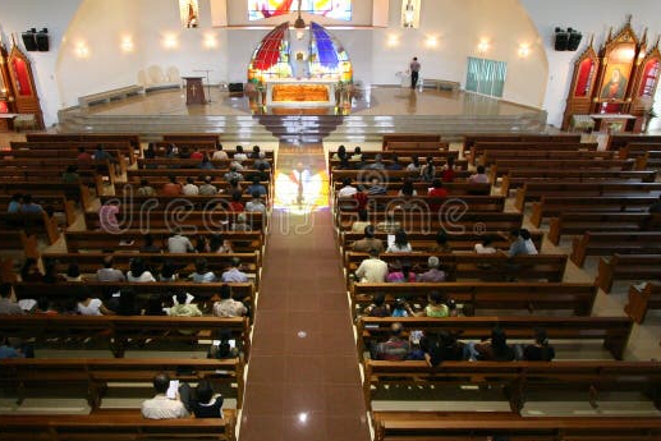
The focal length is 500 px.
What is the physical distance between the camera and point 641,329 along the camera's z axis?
647 cm

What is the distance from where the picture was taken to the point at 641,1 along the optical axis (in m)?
15.1

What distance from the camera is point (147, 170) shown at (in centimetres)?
964

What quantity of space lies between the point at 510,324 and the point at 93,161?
28.0 ft

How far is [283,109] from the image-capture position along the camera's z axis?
14.9m

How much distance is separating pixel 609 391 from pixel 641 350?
1060mm

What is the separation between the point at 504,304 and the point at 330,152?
583 cm

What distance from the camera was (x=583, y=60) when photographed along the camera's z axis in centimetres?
1533

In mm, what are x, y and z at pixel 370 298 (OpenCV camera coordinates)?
(458, 928, 6077)

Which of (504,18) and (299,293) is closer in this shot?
(299,293)

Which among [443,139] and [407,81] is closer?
[443,139]

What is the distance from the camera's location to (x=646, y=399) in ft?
17.7

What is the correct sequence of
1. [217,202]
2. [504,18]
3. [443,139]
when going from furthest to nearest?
[504,18]
[443,139]
[217,202]

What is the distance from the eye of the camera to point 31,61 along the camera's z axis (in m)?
14.3

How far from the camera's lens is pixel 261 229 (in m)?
7.66

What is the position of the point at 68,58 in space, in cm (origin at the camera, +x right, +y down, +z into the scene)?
(-832, -515, 1492)

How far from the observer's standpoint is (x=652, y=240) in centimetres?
770

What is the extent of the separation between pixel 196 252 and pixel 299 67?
12.4m

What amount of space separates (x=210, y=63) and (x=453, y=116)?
9.50 meters

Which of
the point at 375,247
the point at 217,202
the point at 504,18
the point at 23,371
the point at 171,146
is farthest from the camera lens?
the point at 504,18

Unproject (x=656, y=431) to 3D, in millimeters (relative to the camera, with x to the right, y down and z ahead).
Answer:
(2659, 1722, 4388)

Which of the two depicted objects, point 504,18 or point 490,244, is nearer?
point 490,244

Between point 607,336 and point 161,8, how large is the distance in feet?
57.3
